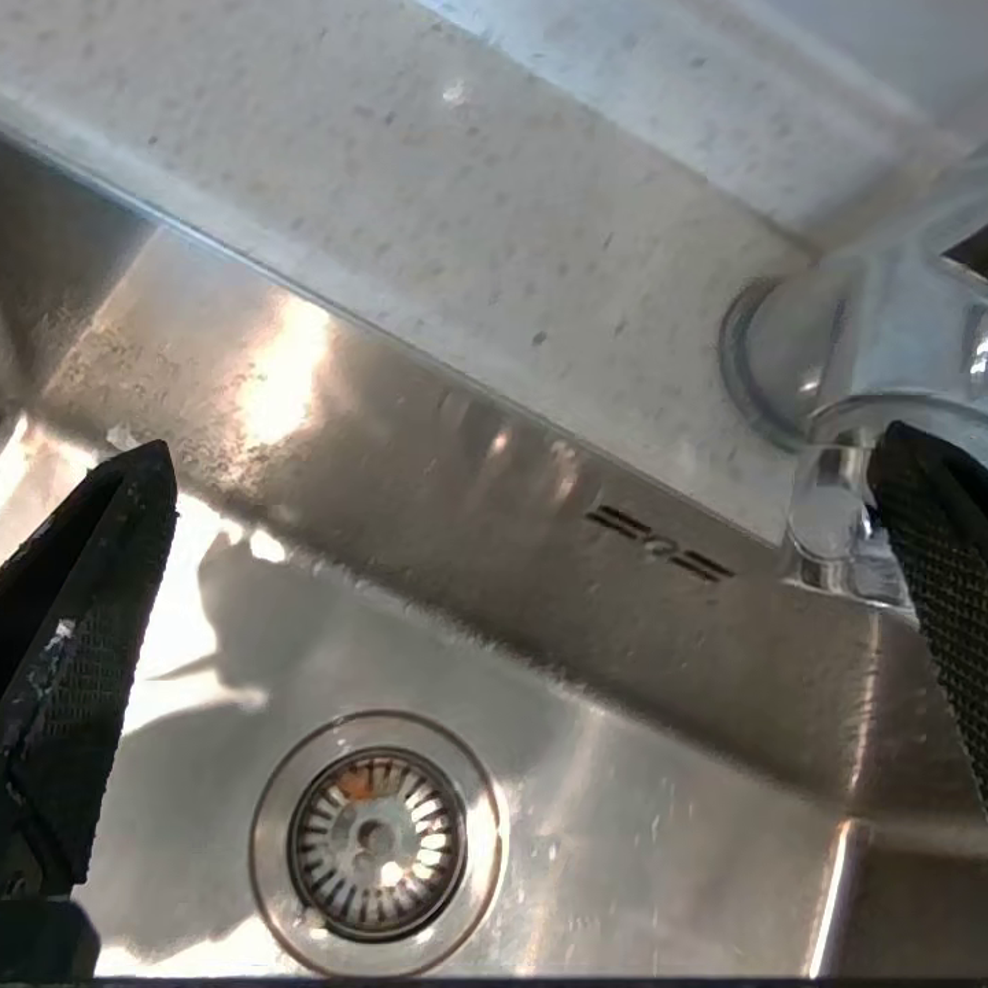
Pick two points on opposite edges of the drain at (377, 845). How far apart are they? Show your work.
True size ≈ 12.2 cm
Endpoints: (251, 845), (501, 845)
Size in the image = 501 − 251 = 250 px
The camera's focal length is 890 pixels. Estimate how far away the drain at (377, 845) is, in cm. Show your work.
Depth = focal length × true size / size in the image = 890 × 12.2 / 250 = 43.4 cm
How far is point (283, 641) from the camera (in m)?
0.431
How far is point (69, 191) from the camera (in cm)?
23.4
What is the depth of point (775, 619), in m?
0.315
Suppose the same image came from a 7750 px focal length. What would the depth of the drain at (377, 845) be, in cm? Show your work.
Depth = focal length × true size / size in the image = 7750 × 12.2 / 250 = 378.2 cm
